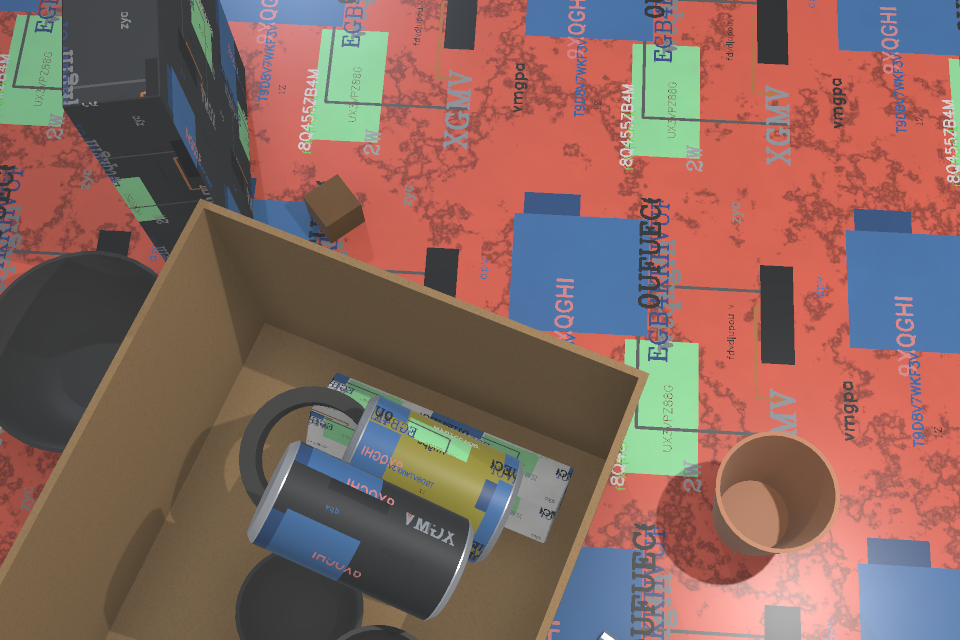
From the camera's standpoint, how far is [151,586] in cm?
91.8

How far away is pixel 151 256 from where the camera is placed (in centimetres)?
101.0

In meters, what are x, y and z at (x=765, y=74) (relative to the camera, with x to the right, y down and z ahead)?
(0.242, -0.208, 1.058)

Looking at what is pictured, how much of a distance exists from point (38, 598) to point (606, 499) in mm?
407

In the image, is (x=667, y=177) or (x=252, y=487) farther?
(x=667, y=177)

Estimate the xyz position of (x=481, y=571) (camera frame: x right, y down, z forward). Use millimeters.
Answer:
(1, 185, 918)

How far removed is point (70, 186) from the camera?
3.385ft

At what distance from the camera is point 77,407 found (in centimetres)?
96.3

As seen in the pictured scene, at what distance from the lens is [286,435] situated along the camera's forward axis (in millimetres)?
955

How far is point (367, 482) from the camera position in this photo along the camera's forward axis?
734 millimetres

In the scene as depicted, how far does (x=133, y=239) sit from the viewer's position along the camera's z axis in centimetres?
101.5

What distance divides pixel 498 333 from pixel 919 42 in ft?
1.74

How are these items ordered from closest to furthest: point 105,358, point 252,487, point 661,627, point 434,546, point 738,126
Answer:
point 434,546
point 252,487
point 661,627
point 105,358
point 738,126

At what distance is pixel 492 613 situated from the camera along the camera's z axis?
0.91m

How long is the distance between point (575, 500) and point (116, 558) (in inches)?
13.10

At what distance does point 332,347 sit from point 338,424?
0.286 ft

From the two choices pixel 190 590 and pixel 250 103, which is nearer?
pixel 190 590
